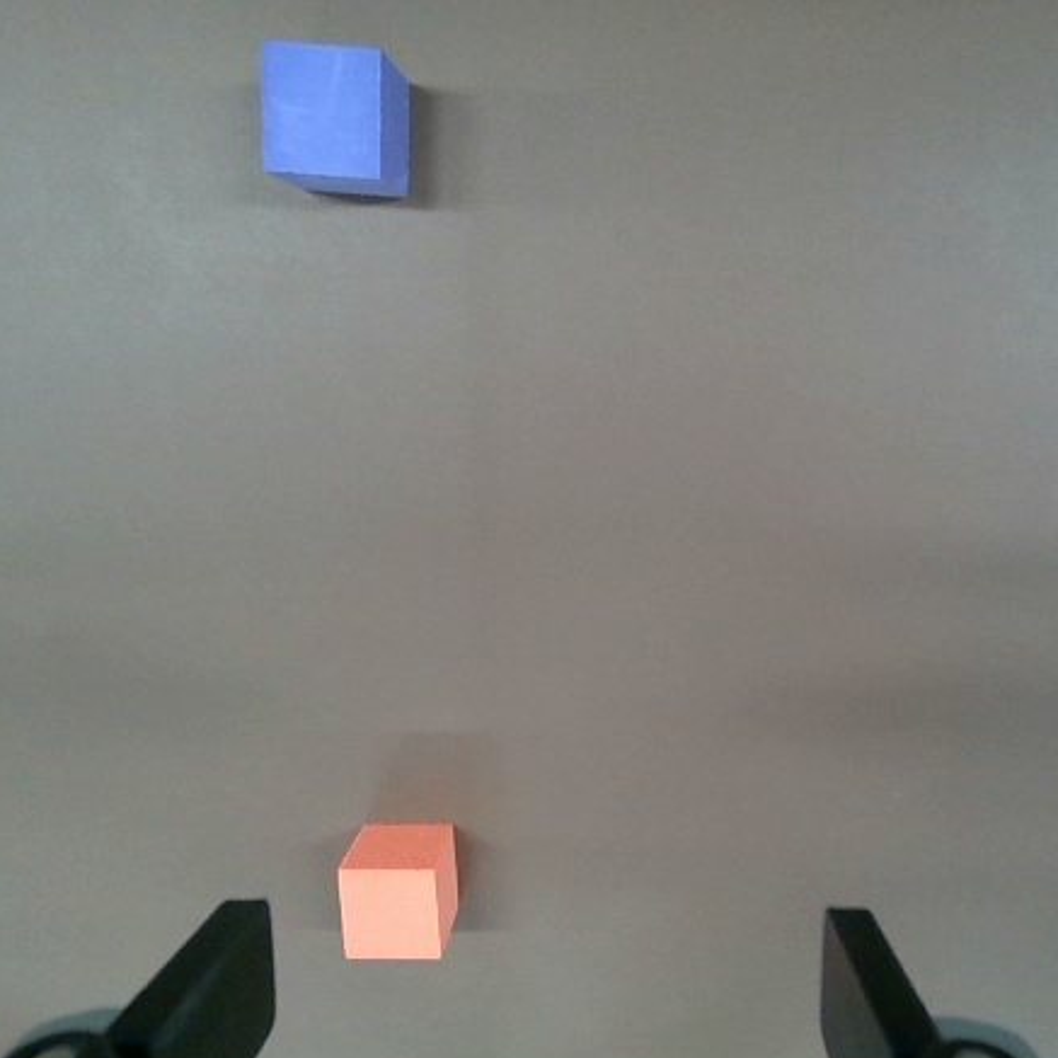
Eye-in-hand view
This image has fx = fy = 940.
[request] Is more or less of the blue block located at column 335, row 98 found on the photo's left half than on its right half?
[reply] More.
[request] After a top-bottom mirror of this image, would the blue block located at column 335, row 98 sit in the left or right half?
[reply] Left.
